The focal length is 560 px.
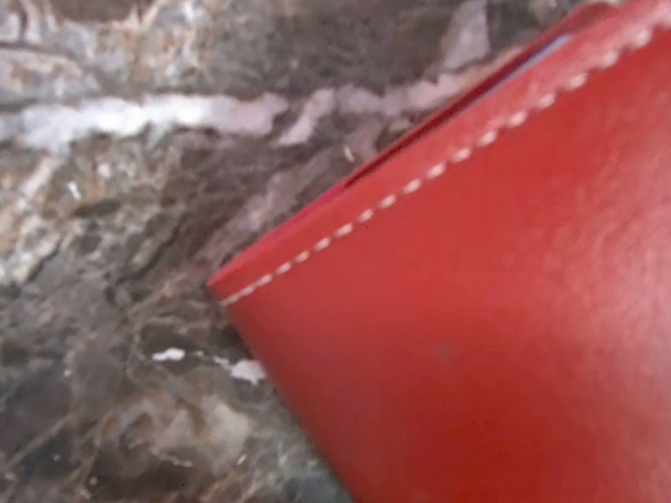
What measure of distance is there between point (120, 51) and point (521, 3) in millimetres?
69

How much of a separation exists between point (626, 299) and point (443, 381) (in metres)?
0.022

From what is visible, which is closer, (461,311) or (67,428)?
(461,311)

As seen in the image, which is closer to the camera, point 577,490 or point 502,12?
point 577,490

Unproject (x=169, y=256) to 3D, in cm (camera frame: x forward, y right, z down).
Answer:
(9.0, -2.6, 0.1)

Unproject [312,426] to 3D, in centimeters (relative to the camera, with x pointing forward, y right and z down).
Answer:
(7.9, -0.3, 2.4)

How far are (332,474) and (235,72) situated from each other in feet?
0.210

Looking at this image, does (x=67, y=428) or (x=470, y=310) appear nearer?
(x=470, y=310)

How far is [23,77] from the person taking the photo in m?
0.087

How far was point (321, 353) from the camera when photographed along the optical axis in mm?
72

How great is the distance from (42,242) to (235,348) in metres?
0.032

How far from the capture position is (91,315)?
87 millimetres

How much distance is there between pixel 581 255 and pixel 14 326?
7.8 centimetres

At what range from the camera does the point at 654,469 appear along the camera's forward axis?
0.189 ft

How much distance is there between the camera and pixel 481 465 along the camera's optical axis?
66 millimetres

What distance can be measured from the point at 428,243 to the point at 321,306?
0.052 ft

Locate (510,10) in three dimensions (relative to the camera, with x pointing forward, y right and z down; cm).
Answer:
(10.4, 3.2, -4.0)

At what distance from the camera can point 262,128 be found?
0.307ft

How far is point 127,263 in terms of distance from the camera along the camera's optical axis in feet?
0.291

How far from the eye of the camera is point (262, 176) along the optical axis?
0.093m

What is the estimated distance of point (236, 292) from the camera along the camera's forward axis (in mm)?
76
